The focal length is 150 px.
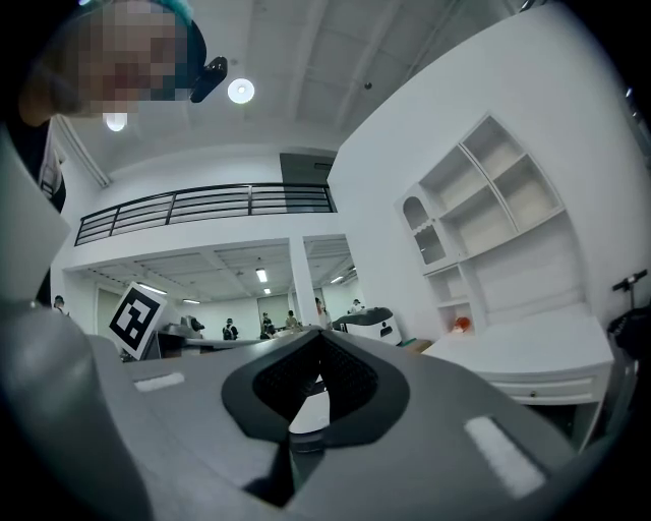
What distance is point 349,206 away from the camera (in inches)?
94.62

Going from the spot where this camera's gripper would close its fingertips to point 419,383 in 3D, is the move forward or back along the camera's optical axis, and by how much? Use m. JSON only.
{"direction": "back", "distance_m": 0.061}

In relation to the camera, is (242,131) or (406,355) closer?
(406,355)

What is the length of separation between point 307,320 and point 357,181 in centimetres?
209.1

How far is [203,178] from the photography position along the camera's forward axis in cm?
260.6

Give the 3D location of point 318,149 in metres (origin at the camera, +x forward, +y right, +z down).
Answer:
(3.530, -0.094, -2.805)

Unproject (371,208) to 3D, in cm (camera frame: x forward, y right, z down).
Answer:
(188.6, 63.5, -62.9)

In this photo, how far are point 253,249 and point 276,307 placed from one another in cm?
342.7

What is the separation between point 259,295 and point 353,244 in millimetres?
4563

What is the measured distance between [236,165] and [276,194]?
4.633 feet

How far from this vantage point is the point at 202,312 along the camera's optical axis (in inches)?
192.67

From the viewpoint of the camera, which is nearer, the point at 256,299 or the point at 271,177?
the point at 271,177

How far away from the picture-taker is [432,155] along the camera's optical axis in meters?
0.993

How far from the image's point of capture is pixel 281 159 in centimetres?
386.2

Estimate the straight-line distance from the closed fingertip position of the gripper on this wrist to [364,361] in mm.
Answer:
47

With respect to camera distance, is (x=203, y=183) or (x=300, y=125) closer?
(x=203, y=183)

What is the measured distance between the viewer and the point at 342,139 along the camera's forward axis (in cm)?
385.4

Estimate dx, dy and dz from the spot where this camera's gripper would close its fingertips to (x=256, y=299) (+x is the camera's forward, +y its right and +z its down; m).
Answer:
(5.534, -2.560, 1.624)

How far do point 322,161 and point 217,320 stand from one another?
6851 mm

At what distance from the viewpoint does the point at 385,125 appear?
1.382 meters

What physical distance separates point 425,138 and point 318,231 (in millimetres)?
1930

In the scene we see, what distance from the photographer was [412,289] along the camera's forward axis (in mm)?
1410

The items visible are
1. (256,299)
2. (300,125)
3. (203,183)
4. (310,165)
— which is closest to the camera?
(203,183)

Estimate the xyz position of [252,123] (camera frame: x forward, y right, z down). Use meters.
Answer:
(3.112, -1.846, -3.532)

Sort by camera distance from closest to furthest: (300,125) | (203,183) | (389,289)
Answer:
(389,289) < (203,183) < (300,125)

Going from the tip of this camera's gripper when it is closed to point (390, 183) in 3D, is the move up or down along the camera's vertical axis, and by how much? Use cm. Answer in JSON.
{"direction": "up", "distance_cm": 86.1}

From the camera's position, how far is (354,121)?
3.585 meters
